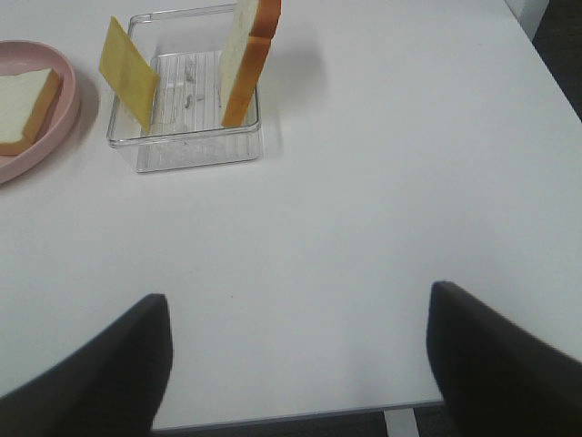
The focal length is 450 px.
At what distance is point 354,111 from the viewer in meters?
0.46

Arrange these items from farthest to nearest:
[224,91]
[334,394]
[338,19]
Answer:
[338,19], [224,91], [334,394]

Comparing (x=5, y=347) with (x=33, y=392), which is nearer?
(x=33, y=392)

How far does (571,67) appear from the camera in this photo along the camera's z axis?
1.50 meters

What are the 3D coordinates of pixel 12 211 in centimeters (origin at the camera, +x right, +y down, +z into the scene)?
(-25.2, 0.9, 41.6)

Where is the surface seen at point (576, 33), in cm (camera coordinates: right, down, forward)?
(99.9, -59.0, 160.6)

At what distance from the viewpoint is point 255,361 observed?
32.5cm

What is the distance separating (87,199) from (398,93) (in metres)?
0.32

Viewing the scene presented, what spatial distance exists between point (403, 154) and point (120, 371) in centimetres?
36.9

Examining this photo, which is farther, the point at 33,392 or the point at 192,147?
the point at 192,147

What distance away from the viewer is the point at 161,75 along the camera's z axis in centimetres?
50.8

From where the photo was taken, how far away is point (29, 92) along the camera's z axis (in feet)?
1.53

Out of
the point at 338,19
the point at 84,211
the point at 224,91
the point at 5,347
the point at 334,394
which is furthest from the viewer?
the point at 338,19

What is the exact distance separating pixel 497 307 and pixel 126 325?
0.31 m

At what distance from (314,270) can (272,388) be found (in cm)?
9.3

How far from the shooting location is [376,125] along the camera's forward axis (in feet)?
1.46

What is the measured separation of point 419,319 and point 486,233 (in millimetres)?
95

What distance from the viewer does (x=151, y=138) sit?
1.276ft

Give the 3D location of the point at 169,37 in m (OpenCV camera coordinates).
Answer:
(-0.137, -0.184, 0.515)

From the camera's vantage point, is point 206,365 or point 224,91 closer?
point 206,365

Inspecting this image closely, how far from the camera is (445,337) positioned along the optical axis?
10.8cm

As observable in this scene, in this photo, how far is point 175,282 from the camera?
1.196 ft

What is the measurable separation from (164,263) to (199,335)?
7.1 centimetres
